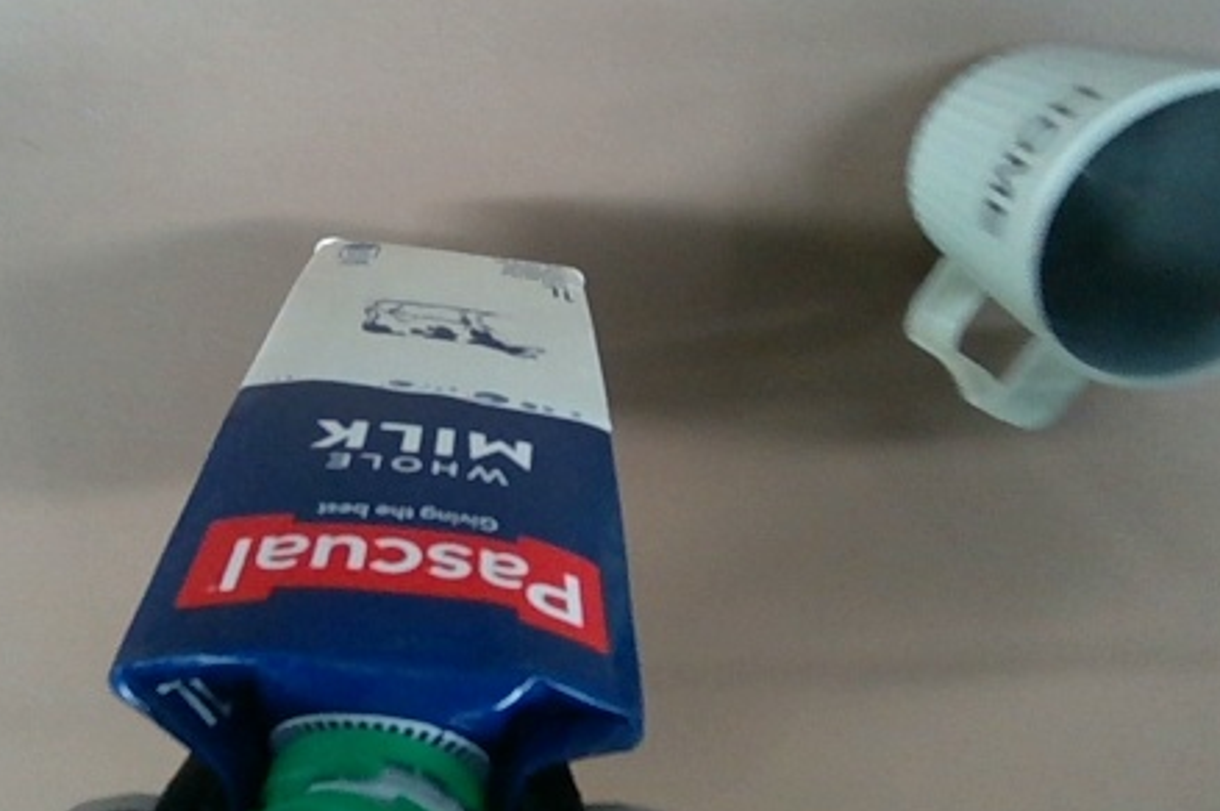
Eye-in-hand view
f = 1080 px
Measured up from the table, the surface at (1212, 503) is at zero centimetres.
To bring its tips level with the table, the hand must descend twenty-four centimetres.
